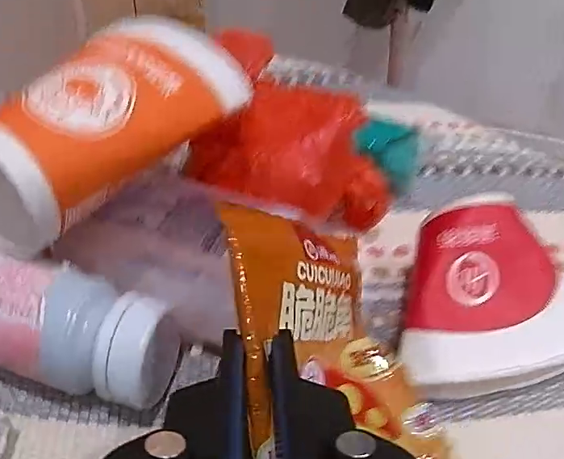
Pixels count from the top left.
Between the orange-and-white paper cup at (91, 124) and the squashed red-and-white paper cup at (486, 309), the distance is 16 cm.
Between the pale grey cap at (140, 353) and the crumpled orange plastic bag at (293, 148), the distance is 11 cm.
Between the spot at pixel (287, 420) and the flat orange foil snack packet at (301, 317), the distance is 5 cm.
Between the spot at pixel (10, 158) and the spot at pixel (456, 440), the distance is 19 cm.
